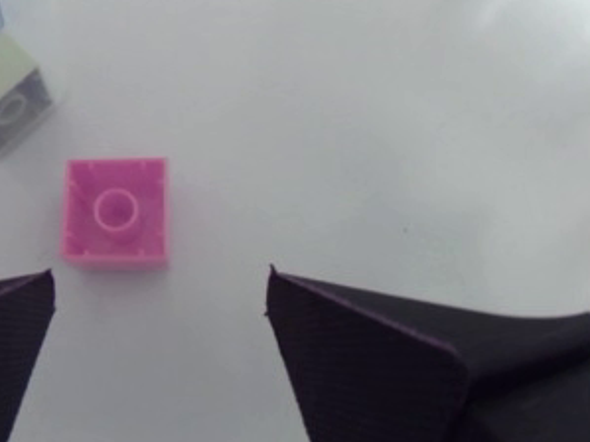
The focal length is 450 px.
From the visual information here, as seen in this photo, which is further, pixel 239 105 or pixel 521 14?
pixel 521 14

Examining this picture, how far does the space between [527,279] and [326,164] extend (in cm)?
16.9

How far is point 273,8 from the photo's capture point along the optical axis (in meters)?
0.272

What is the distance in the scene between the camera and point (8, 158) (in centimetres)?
21.7

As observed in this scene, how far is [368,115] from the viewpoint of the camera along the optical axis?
10.70 inches

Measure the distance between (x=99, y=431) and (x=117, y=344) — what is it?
0.168ft

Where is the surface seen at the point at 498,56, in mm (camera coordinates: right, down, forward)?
(169, -118, 312)

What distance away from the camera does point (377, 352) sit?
0.065m

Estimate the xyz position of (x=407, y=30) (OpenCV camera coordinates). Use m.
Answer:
(0.087, -0.129, 0.293)

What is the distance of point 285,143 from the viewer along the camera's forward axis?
10.07 inches

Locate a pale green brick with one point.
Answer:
[4,89]

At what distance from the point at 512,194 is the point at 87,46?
300 millimetres

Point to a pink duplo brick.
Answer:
(115, 214)

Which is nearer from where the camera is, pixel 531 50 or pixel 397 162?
pixel 397 162

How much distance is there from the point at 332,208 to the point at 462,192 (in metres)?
0.093

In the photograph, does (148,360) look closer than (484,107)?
Yes

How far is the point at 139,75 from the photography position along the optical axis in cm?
24.3

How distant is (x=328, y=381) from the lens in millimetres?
79

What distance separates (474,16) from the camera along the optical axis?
31.5 centimetres
